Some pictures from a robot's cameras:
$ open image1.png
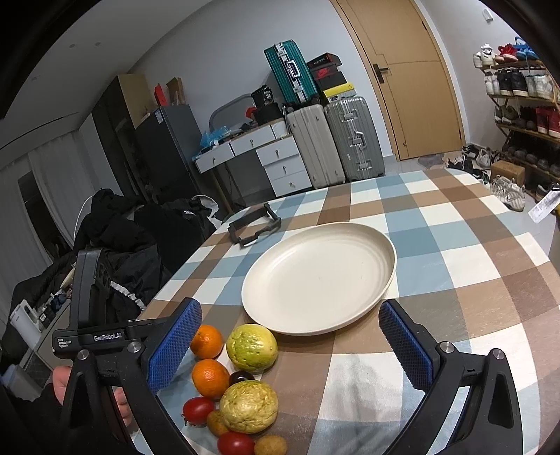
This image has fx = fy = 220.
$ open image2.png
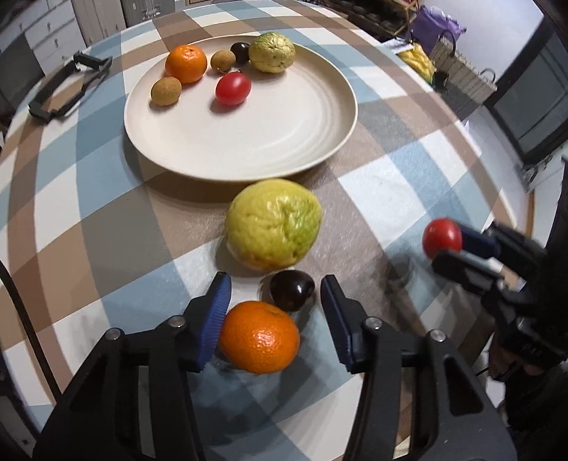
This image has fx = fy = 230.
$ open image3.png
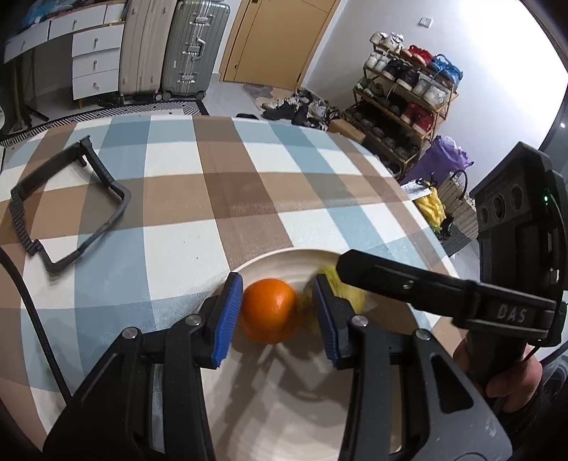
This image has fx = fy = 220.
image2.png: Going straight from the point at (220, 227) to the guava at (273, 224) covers 0.06 meters.
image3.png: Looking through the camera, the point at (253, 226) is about 0.23 meters away.
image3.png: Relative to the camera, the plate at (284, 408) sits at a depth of 0.13 meters.
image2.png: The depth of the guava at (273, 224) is 0.12 meters.
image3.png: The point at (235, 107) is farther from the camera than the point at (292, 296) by 1.65 meters.
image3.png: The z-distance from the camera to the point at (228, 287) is 0.11 meters.
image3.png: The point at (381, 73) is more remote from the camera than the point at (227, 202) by 1.11 meters.
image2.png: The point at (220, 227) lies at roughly 0.17 meters from the camera.
